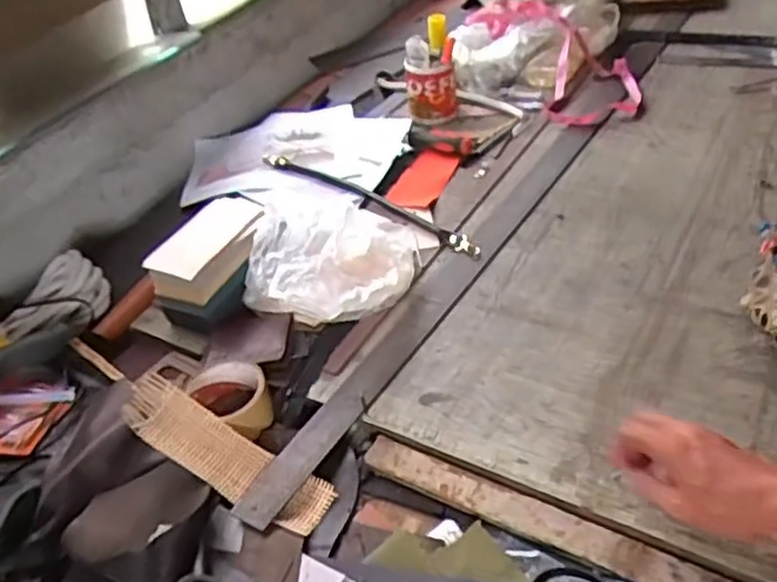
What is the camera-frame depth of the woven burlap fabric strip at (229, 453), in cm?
70.8
